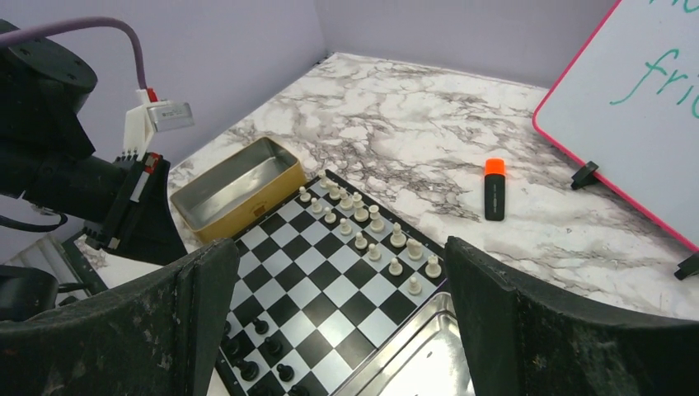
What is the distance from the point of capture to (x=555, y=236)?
1.424 feet

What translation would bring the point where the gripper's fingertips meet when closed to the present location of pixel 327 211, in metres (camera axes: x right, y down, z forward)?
(-0.027, -0.003, 0.340)

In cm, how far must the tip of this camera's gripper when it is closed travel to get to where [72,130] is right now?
25.5

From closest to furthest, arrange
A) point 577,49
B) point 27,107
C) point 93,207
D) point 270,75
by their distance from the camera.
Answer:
point 27,107 < point 93,207 < point 577,49 < point 270,75

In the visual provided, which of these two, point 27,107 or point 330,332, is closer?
point 27,107

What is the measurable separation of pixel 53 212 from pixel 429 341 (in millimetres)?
373

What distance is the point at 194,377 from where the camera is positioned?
0.11 metres

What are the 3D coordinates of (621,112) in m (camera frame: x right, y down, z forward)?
(0.335, -0.108, 0.438)

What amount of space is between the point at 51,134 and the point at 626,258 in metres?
0.56

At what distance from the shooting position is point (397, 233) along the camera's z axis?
436 millimetres

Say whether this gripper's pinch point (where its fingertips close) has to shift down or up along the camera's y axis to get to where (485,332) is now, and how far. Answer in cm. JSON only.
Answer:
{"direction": "down", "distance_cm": 2.0}

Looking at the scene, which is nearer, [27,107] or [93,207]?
[27,107]

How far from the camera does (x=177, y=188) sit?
652 millimetres

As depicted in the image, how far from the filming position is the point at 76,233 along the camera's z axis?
65.2cm

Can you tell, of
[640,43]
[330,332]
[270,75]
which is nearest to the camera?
[330,332]

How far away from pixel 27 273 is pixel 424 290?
1.430ft

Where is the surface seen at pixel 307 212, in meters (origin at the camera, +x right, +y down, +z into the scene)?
(-0.065, 0.018, 0.521)

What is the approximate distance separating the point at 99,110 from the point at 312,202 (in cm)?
43.2

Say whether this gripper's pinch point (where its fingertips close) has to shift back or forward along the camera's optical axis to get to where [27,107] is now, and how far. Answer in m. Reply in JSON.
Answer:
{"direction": "forward", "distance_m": 0.101}

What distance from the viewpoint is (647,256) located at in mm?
394

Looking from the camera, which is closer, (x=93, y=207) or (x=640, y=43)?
(x=93, y=207)

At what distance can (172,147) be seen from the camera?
2.437ft

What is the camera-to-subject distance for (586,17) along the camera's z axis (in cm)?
54.0

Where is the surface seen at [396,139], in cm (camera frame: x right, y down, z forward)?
(7.9, -10.5, 62.1)

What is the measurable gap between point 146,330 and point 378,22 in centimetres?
83.7

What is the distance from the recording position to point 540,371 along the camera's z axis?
73mm

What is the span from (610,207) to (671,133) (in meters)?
0.10
